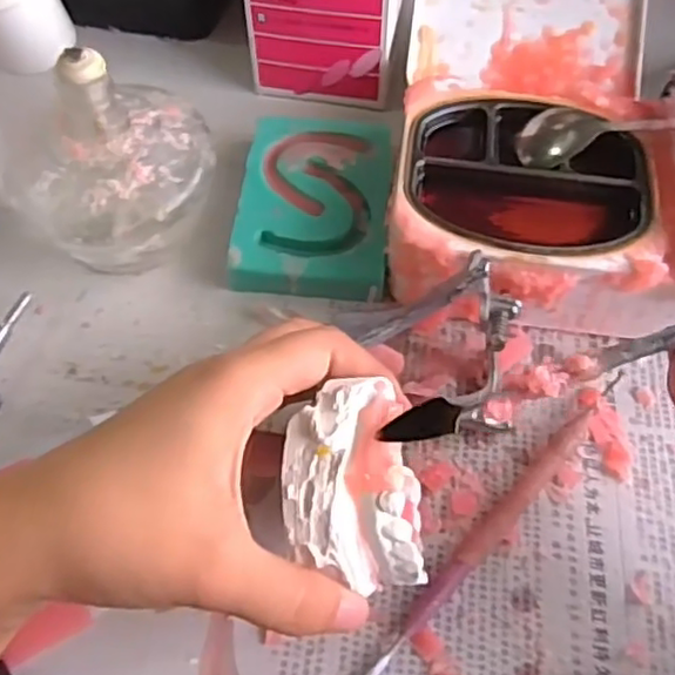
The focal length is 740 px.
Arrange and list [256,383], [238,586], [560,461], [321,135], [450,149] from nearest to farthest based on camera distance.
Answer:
[238,586] < [256,383] < [560,461] < [450,149] < [321,135]

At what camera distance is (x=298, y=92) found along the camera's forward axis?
1.418ft

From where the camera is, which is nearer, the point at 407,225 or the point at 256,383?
the point at 256,383

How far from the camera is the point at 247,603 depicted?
0.711ft

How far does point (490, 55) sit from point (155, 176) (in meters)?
0.199

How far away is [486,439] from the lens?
328 millimetres

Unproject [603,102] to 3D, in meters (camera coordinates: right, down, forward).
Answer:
(0.133, -0.118, 0.356)

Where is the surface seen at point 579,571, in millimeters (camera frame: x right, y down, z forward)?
(96, 90, 300)

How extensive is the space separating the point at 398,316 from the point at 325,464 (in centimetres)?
7.2

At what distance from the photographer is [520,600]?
0.972 feet

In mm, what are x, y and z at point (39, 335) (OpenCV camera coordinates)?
(-138, -3, 350)

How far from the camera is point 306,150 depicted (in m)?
0.385

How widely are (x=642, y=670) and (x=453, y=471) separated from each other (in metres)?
0.098

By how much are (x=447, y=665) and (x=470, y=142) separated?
227mm

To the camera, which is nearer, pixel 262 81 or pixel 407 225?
pixel 407 225

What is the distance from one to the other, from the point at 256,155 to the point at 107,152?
8.9 cm

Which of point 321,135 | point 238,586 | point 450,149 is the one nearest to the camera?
point 238,586

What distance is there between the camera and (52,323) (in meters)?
0.355

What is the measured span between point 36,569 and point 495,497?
17.9 cm

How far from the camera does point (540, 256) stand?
31.0cm

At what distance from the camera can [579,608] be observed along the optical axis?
29.4 centimetres

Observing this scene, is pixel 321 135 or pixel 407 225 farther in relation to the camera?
pixel 321 135

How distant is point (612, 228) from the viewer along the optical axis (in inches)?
13.43
